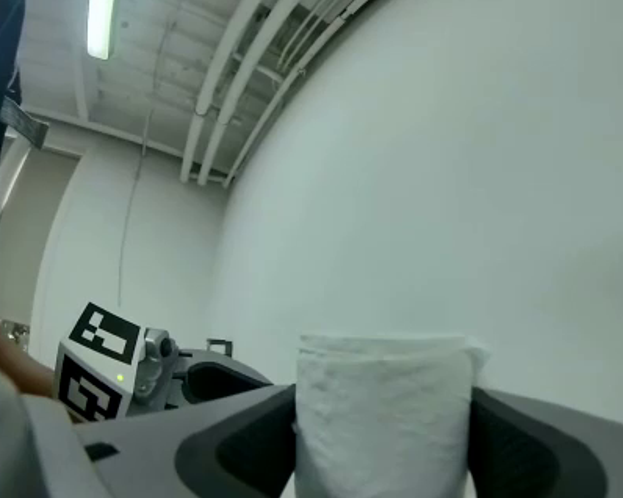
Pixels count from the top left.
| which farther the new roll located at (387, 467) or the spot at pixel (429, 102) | the spot at pixel (429, 102) |
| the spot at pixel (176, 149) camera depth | 2357 millimetres |
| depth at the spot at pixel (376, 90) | 588 millimetres |
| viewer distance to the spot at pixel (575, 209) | 148 millimetres |
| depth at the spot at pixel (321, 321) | 504 millimetres |
